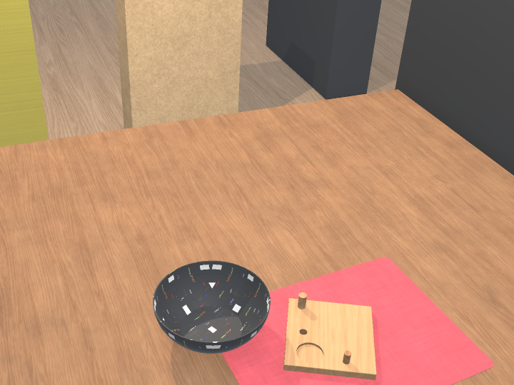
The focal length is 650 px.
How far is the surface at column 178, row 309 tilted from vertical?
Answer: 46°
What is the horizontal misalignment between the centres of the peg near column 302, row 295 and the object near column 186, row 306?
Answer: 5.3 inches
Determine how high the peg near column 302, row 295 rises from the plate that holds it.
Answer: 0.9 inches
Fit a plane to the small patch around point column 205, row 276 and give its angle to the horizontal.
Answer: 62°
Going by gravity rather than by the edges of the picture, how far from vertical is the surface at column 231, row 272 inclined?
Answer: 18°
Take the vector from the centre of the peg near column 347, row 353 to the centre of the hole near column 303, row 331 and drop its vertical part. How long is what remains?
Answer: 2.9 inches
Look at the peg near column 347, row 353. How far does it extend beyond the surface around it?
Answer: 0.7 inches
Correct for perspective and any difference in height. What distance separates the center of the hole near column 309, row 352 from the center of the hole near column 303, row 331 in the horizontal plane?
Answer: 1.5 inches
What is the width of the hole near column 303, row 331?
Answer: 0.4 inches
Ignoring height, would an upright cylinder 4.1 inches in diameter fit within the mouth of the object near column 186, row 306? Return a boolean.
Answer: true
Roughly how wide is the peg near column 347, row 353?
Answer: 0.4 inches
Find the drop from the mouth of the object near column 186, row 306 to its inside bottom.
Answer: 2.2 inches
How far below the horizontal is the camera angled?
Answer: 34°
